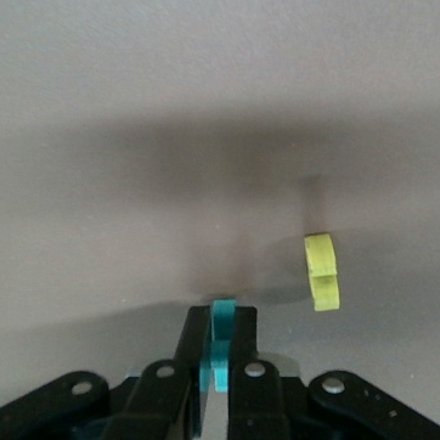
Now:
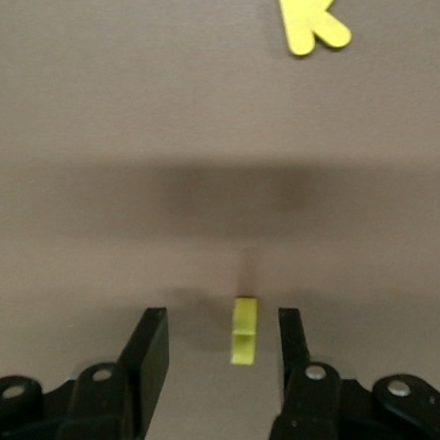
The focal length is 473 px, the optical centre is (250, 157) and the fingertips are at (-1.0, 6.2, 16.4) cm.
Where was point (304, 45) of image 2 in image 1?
out of view
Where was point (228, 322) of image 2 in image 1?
[303, 265]
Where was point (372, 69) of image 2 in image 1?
out of view
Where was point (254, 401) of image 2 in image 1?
[343, 350]
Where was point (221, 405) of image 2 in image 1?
[309, 359]
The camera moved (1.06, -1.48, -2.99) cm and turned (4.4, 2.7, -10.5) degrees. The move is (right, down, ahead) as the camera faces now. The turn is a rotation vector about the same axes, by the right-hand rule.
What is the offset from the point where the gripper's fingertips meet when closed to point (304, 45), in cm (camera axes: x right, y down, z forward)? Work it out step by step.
Match in image 1: out of view, so can't triangulate
Estimated depth ≈ 16.8 cm
Right of the camera = (x − centre x) × depth / focal length = (304 − 250) × 16.8 / 473 = 1.9 cm
Down from the camera = (y − centre y) × depth / focal length = (45 − 157) × 16.8 / 473 = -4.0 cm
From the fingertips = (right, down, depth) − fingertips = (1.9, -4.0, 16.8) − (-1.0, 6.2, 16.4) = (2.9, -10.2, 0.4) cm
If I closed now, would that point be between the fingertips? no
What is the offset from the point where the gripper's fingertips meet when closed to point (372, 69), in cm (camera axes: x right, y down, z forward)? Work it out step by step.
Match in image 1: out of view, so can't triangulate
Estimated depth ≈ 17.6 cm
Right of the camera = (x − centre x) × depth / focal length = (372 − 250) × 17.6 / 473 = 4.5 cm
Down from the camera = (y − centre y) × depth / focal length = (69 − 157) × 17.6 / 473 = -3.3 cm
From the fingertips = (right, down, depth) − fingertips = (4.5, -3.3, 17.6) − (-1.0, 6.2, 16.4) = (5.5, -9.5, 1.2) cm
If I closed now, would that point be between the fingertips? no
